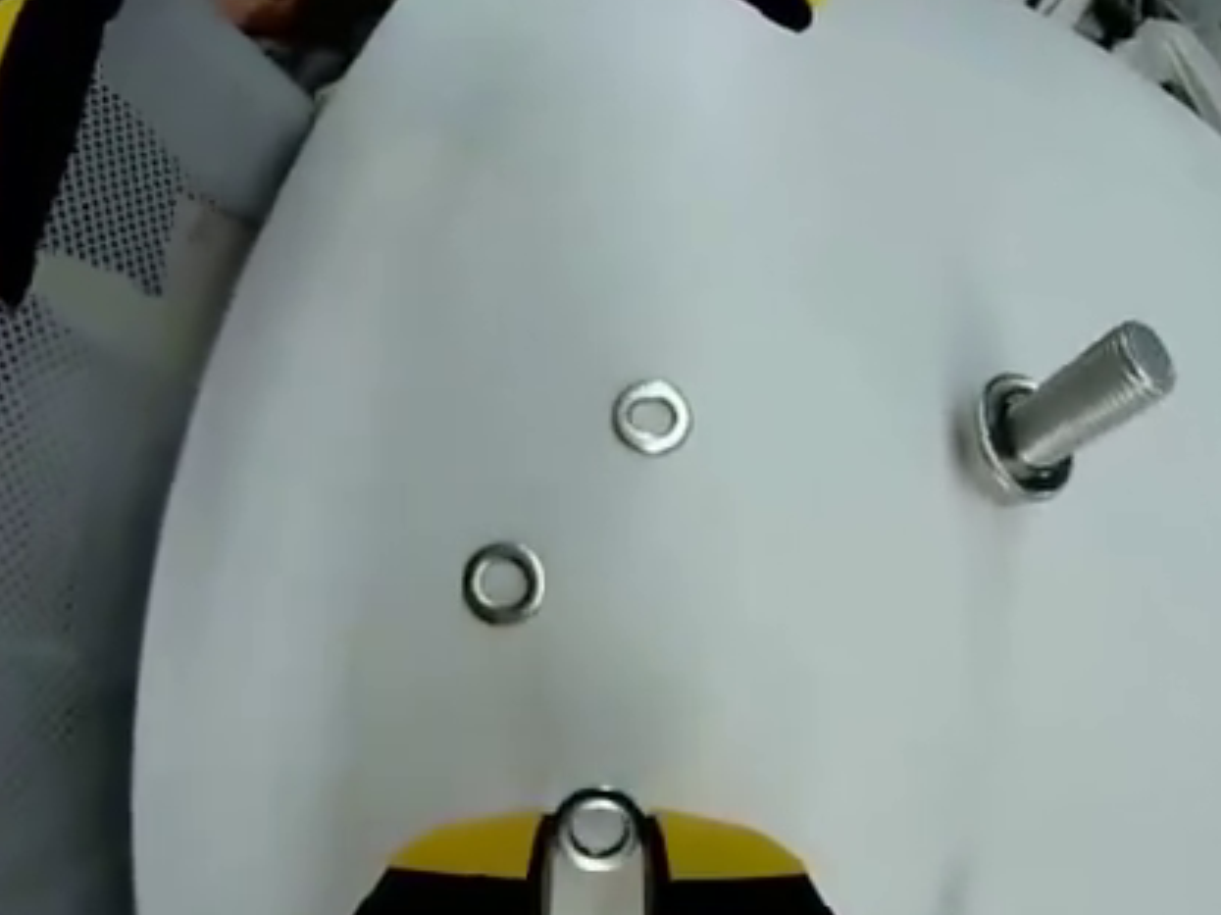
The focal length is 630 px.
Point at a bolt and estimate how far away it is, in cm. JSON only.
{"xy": [1072, 401], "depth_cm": 10.7}
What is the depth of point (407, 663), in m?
0.14
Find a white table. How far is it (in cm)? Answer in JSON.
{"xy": [875, 795], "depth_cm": 13.1}
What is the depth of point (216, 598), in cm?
14.4
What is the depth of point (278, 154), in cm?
18.1
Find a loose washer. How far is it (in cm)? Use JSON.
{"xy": [504, 584], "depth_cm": 14.4}
